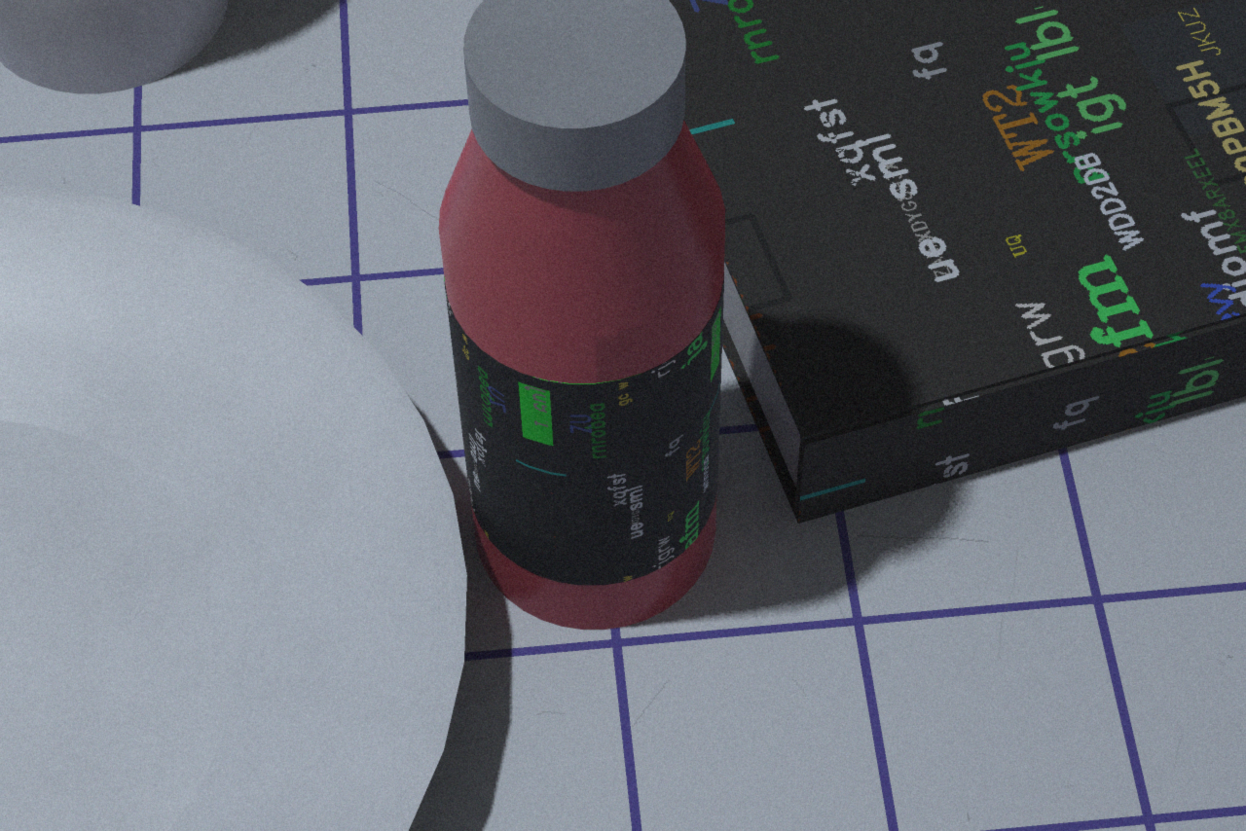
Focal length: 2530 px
1. what depth is the bottle at (585, 309) at
In cm, please.
around 35.8 cm
2. Please report the distance between the lens and the spot at (1118, 13). In cm, please.
around 47.4 cm
3. Which of the spot at (231, 417) and the spot at (558, 31) is at the front, depth-wise?
the spot at (558, 31)
4. What's the distance to the spot at (402, 130) from the camera position? In cm, please.
around 49.4 cm
5. Please tell me the depth of the spot at (664, 127) as seen from the camera. In cm, please.
around 34.2 cm
6. If you measured straight from the spot at (231, 417) to the bottle at (585, 309) with a ruler, what would you get? In cm, please.
around 10.8 cm
7. Say which is nearer to the lens: the spot at (440, 332) or the spot at (664, 475).
the spot at (664, 475)
8. Find the real distance, not the image one, between the spot at (558, 31) and the spot at (402, 130). In cm, please.
around 15.6 cm
